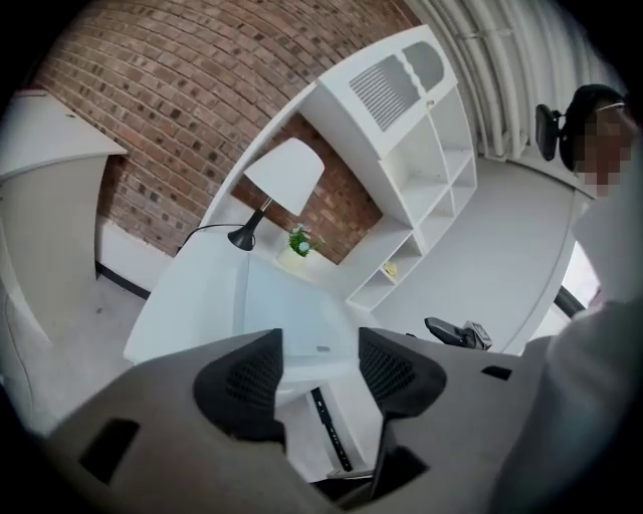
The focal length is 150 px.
Distance (the point at (x=235, y=251), the white-shaded lamp at (x=283, y=176)) = 26.5 centimetres
Distance (the tabletop at (x=192, y=292), the small potted plant at (x=299, y=242)) = 38.0 centimetres
Distance (the point at (x=226, y=244), the point at (x=197, y=288)) = 20.9 centimetres
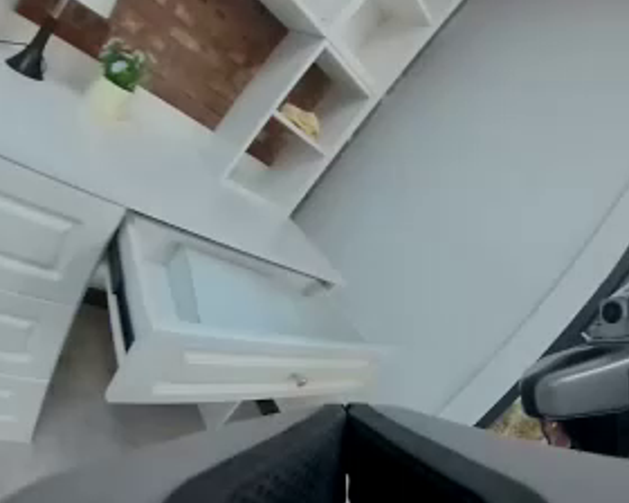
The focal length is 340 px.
Distance (the point at (x=219, y=169), the point at (x=389, y=387)) = 89.8 centimetres
Distance (the small plant at (x=124, y=70), the point at (x=571, y=180)) = 128.8 centimetres
Distance (the point at (x=320, y=275), the point at (x=275, y=250)) = 13.9 centimetres
